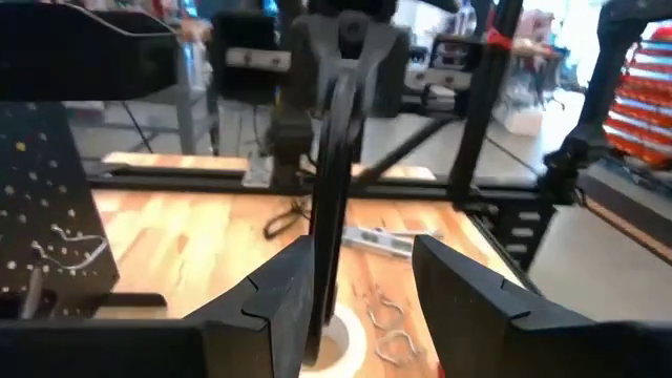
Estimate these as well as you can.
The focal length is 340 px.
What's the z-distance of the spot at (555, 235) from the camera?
Judging by eye, the spot at (555, 235) is 90.0 in from the camera.
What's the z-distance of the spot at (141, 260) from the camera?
Judging by eye, the spot at (141, 260) is 18.7 in from the camera.
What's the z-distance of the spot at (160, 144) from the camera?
Judging by eye, the spot at (160, 144) is 97.0 in from the camera.
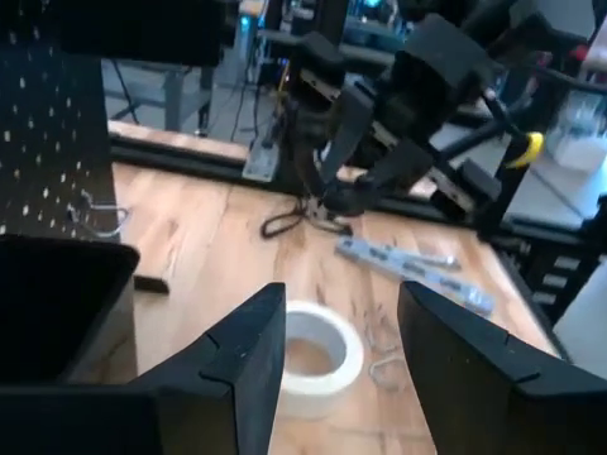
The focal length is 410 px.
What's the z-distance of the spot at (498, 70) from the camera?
Judging by eye, the spot at (498, 70) is 10.2 in from the camera.
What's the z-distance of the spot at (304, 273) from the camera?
Judging by eye, the spot at (304, 273) is 21.4 in from the camera.
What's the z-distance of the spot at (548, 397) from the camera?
Judging by eye, the spot at (548, 397) is 2.0 in from the camera.
